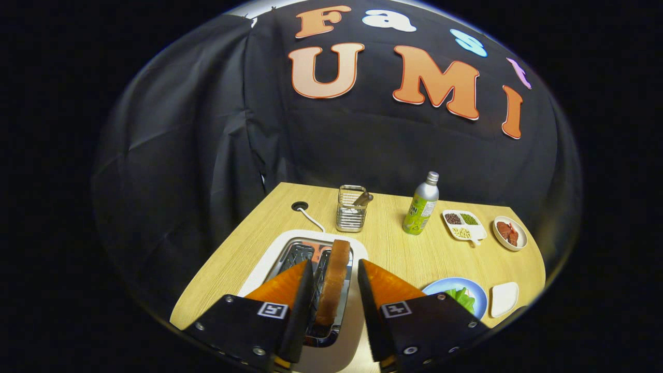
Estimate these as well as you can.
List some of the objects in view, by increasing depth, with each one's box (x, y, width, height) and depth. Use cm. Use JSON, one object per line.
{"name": "green bottle", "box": [403, 171, 36, 64], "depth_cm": 36.7}
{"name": "metal wire basket", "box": [336, 185, 31, 47], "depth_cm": 42.0}

